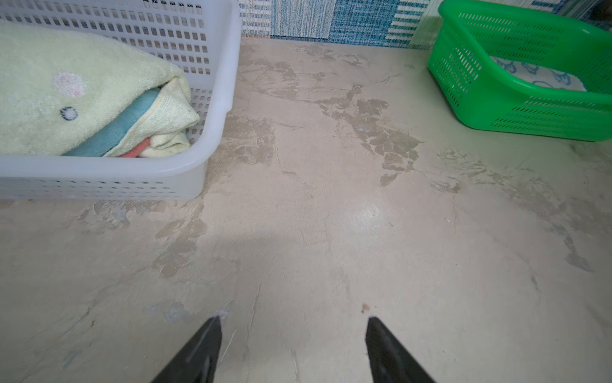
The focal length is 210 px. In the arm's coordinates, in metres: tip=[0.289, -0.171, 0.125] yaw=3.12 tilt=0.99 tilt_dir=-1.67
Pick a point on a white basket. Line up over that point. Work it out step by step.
White basket: at (190, 33)
Spot straight below the gripper: (275, 314)
Error right in the picture: about -0.130 m
Error up in the picture: about 0.306 m
Picture right, in the arm's axes = (cos(yaw), sin(yaw)) = (cos(3.12), sin(3.12)) = (-1.000, 0.022)
Picture up, in the arm's axes = (-sin(yaw), cos(yaw)) = (-0.022, -1.000)
Move = error right * picture right + error up * picture up = -0.130 * (-1.000, 0.022) + 0.306 * (-0.022, -1.000) = (0.123, -0.309) m
Goal = tip + move = (0.289, -0.171) + (0.123, -0.309) = (0.412, -0.480) m
Length of the move = sqrt(0.123^2 + (-0.309)^2) = 0.333 m
Already lined up (within 0.02 m)? 0.333 >= 0.02, so no
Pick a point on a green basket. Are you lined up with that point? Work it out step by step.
Green basket: at (496, 101)
Spot straight below the gripper: (275, 314)
Error right in the picture: about 0.312 m
Error up in the picture: about 0.252 m
Picture right, in the arm's axes = (cos(yaw), sin(yaw)) = (cos(3.12), sin(3.12)) = (-1.000, 0.022)
Picture up, in the arm's axes = (-sin(yaw), cos(yaw)) = (-0.022, -1.000)
Move = error right * picture right + error up * picture up = 0.312 * (-1.000, 0.022) + 0.252 * (-0.022, -1.000) = (-0.318, -0.245) m
Goal = tip + move = (0.289, -0.171) + (-0.318, -0.245) = (-0.029, -0.416) m
Length of the move = sqrt((-0.318)^2 + (-0.245)^2) = 0.401 m
Lined up (within 0.02 m)? 0.401 >= 0.02, so no
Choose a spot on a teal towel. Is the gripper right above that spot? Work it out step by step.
Teal towel: at (105, 140)
Spot straight below the gripper: (275, 314)
Error right in the picture: about -0.158 m
Error up in the picture: about 0.124 m
Picture right, in the arm's axes = (cos(yaw), sin(yaw)) = (cos(3.12), sin(3.12)) = (-1.000, 0.022)
Picture up, in the arm's axes = (-sin(yaw), cos(yaw)) = (-0.022, -1.000)
Move = error right * picture right + error up * picture up = -0.158 * (-1.000, 0.022) + 0.124 * (-0.022, -1.000) = (0.155, -0.127) m
Goal = tip + move = (0.289, -0.171) + (0.155, -0.127) = (0.444, -0.298) m
Length of the move = sqrt(0.155^2 + (-0.127)^2) = 0.200 m
Lined up (within 0.02 m)? 0.200 >= 0.02, so no
